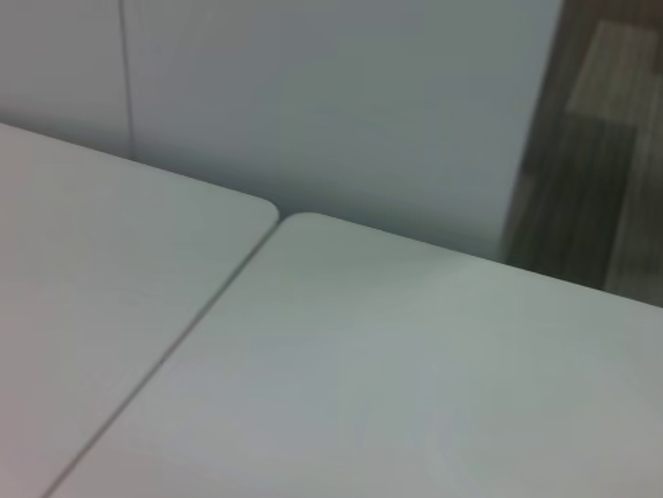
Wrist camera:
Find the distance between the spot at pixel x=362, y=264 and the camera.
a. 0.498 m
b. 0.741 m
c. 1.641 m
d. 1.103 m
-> b
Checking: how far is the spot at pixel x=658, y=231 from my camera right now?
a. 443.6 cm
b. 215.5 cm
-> b
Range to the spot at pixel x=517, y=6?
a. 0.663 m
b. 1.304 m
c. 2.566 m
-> a
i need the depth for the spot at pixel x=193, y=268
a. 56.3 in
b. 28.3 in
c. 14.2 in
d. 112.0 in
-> b
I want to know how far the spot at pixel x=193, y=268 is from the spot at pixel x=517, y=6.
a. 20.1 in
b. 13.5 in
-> b
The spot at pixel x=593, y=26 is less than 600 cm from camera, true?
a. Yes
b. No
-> a
